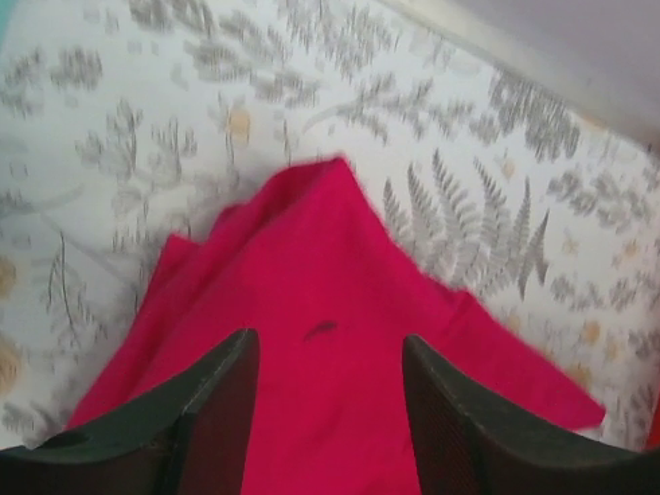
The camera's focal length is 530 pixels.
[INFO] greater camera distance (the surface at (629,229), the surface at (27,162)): surface at (629,229)
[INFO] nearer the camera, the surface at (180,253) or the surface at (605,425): surface at (180,253)
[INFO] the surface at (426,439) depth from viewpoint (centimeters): 10.1
